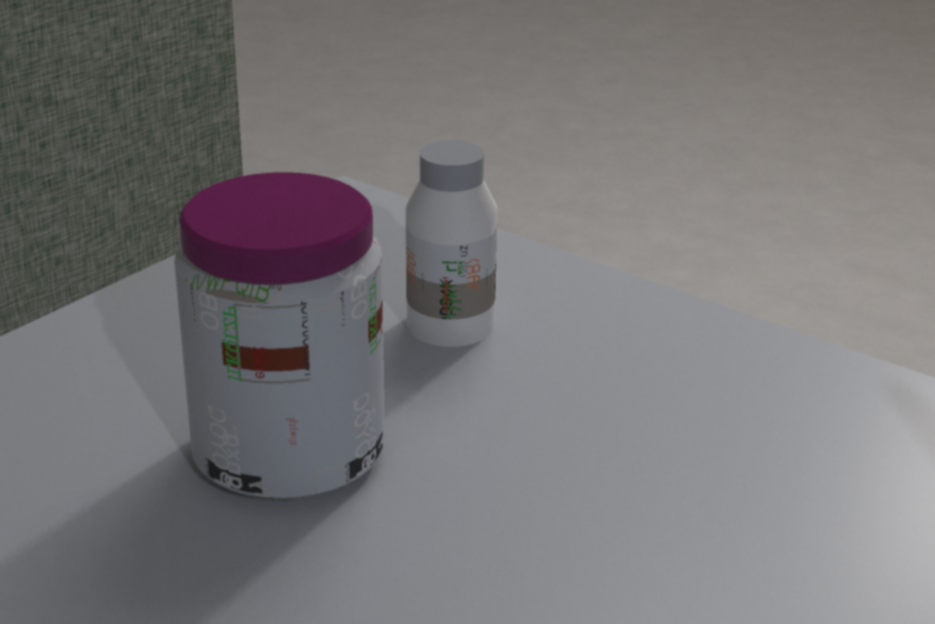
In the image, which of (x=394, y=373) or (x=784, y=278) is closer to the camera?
(x=394, y=373)

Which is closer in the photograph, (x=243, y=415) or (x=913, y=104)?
(x=243, y=415)

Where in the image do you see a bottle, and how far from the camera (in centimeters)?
[451,248], 69.8 centimeters

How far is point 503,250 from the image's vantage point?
815 millimetres

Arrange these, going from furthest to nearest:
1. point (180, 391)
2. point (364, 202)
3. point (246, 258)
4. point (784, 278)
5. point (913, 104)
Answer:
point (913, 104) → point (784, 278) → point (180, 391) → point (364, 202) → point (246, 258)

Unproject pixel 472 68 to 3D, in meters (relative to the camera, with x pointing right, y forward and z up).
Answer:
(0.012, 3.306, 0.532)

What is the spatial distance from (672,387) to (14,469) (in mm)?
292

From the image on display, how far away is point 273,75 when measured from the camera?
325.2 cm

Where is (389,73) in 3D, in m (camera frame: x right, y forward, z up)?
(-0.170, 3.272, 0.516)

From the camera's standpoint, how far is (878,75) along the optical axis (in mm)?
3301

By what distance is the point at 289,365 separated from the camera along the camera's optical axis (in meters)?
0.576

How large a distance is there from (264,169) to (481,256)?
7.068 ft

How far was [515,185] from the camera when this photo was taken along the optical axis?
9.058ft

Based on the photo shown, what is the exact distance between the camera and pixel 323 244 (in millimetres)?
563

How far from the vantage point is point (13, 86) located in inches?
31.83

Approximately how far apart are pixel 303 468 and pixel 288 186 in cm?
11.3

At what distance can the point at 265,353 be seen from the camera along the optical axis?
572 millimetres

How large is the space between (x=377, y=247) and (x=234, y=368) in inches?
2.95
